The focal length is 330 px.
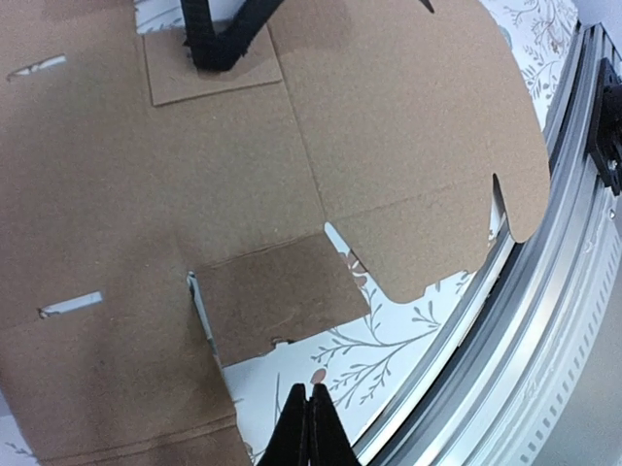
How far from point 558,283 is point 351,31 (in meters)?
0.213

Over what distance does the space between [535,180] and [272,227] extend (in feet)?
0.568

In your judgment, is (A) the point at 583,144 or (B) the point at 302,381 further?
(A) the point at 583,144

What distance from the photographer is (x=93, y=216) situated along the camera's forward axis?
10.9 cm

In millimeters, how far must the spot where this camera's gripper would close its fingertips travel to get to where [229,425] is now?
51

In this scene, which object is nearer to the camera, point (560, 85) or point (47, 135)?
point (47, 135)

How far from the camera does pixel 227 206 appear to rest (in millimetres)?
126

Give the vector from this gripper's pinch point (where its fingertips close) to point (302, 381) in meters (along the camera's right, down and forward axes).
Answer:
(-0.003, 0.012, 0.037)

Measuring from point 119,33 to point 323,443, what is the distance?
17.0 centimetres

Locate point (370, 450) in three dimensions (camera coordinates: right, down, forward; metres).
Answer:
(0.032, 0.114, 0.141)

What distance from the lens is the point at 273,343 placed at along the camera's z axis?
0.413ft

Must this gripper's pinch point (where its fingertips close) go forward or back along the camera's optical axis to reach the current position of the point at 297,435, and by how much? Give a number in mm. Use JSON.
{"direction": "back", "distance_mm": 27}

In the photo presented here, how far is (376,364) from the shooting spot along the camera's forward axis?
0.460 feet

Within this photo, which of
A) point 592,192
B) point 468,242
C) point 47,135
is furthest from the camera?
point 592,192

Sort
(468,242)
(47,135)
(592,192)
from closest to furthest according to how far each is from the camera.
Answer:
(47,135)
(468,242)
(592,192)

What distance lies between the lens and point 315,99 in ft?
0.460

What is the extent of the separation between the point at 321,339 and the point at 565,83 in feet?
0.997

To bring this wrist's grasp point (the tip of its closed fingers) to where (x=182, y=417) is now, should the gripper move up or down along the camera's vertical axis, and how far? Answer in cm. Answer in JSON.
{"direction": "down", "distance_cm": 2.5}

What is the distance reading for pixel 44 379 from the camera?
0.316 ft

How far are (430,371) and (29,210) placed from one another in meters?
0.202

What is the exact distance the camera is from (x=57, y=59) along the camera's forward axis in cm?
10.6

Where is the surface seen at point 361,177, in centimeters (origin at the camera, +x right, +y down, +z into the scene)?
(2.3, -2.2, 14.4)

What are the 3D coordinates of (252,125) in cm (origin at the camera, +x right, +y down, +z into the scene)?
(-2.3, -4.2, 13.1)

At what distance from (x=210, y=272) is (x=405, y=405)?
0.118 meters

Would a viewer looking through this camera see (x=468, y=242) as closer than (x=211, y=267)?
No

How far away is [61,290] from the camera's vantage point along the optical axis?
103mm

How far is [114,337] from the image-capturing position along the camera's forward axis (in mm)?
108
